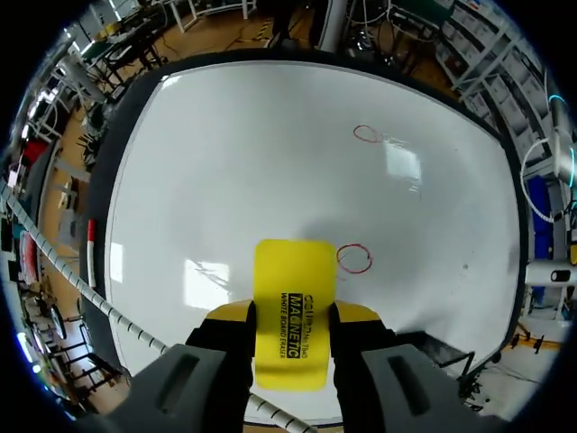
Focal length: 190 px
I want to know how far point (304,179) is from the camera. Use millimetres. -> 208 millimetres, roughly.
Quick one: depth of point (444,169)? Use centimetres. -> The camera is 22.0 centimetres from point (444,169).
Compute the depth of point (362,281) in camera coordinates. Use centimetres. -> Roughly 19.3 centimetres.
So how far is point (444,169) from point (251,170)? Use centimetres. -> They're about 28.5 centimetres apart.
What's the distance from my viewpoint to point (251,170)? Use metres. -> The camera is 0.207 metres from point (251,170).
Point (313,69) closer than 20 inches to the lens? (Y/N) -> Y.
